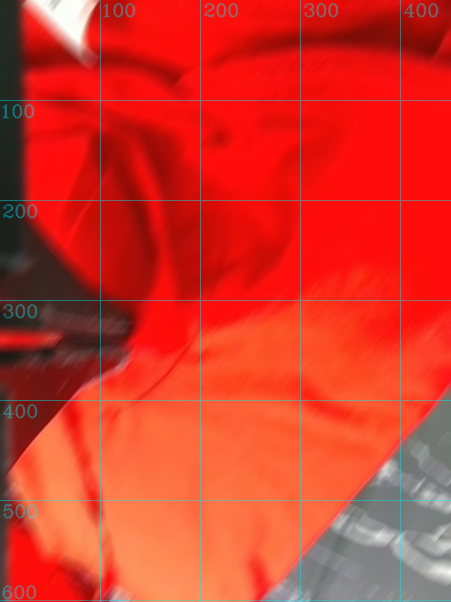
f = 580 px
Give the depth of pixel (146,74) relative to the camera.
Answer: 0.155 m
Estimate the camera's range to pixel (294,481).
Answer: 0.255 m
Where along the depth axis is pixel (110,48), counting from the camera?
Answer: 0.152 m
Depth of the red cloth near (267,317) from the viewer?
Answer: 0.193 m
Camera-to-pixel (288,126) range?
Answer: 0.144 m
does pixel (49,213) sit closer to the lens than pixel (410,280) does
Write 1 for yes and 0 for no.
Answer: 0
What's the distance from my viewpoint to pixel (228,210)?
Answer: 0.172 m
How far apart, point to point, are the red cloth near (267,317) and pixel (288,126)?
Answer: 0.068 m
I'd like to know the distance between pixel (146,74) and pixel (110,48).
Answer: 0.011 m
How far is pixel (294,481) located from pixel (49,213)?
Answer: 0.155 m
